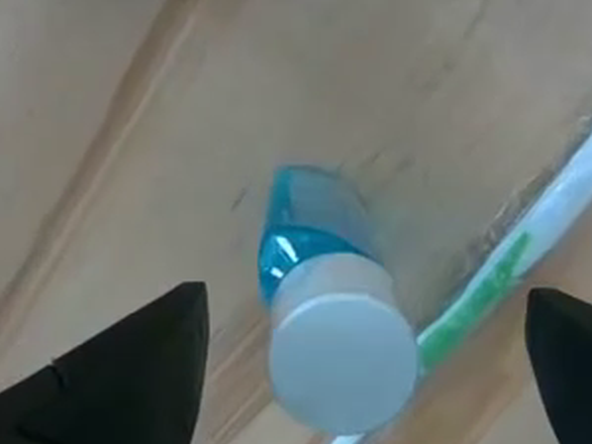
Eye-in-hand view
Looking through the camera, the surface at column 254, row 117 is about 17.5 centimeters away.
From where the picture was taken, the surface at column 458, row 349 is about 19.0 centimeters away.
From where the picture was taken, the surface at column 294, row 393 is about 10.0 centimeters away.
From the lens, the surface at column 517, row 173 is about 17.7 centimeters away.
The z-distance from the camera to the surface at column 470, row 417 is 19.8 centimeters.
The distance from the camera to the surface at column 513, row 181 is 17.7 centimeters.
The estimated depth of the surface at column 523, row 221 from the camera is 17.8 centimeters.
